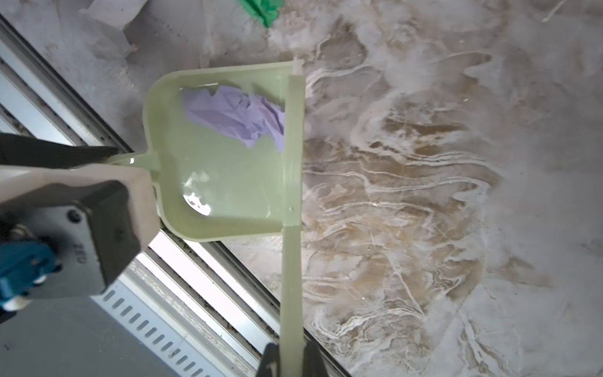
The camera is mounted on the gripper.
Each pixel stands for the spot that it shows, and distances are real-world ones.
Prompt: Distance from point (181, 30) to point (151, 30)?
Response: approximately 2.4 cm

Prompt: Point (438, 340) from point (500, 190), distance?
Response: approximately 15.3 cm

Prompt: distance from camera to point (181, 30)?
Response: approximately 21.5 cm

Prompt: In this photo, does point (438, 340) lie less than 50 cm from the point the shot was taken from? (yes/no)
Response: yes

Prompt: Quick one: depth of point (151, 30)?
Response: approximately 21.5 cm

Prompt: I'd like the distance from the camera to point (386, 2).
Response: approximately 21.1 cm

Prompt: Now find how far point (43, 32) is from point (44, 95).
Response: approximately 4.5 cm

